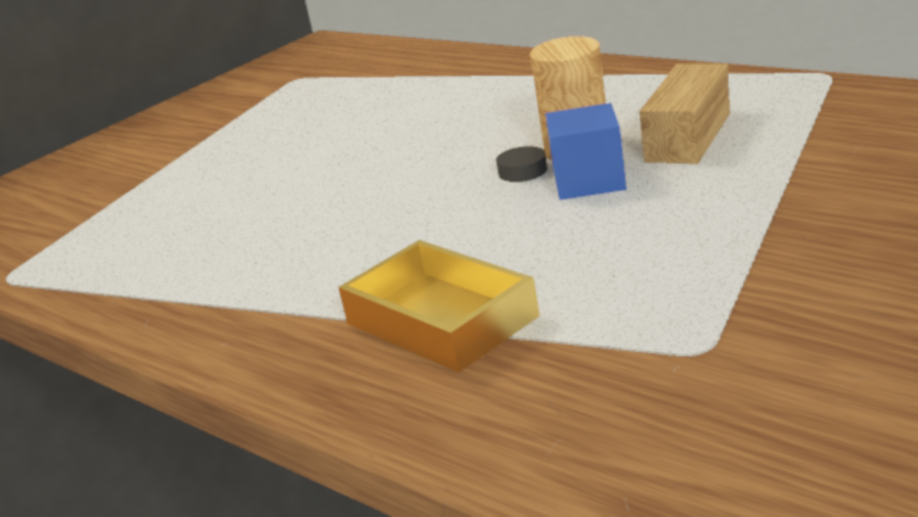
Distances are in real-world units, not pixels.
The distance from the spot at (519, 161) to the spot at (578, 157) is 0.064 m.
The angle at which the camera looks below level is 27 degrees.
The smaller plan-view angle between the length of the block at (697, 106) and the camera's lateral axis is 64 degrees.
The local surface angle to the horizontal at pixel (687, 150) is 90 degrees.
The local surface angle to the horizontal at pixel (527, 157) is 2 degrees.
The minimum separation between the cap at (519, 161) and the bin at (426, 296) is 0.133 m.
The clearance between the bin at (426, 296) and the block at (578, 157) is 0.118 m.
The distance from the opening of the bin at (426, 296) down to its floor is 0.021 m.
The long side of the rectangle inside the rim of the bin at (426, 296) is 0.086 m.
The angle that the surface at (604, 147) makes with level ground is 90 degrees.
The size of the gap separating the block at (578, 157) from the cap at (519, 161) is 0.006 m.
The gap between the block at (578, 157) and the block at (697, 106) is 0.018 m.
